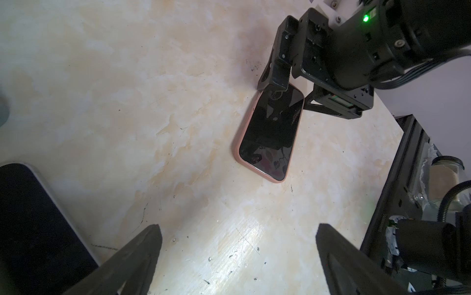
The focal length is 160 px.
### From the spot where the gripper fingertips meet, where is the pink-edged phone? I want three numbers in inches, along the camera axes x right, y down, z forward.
(1.3, -1.9, 4.6)

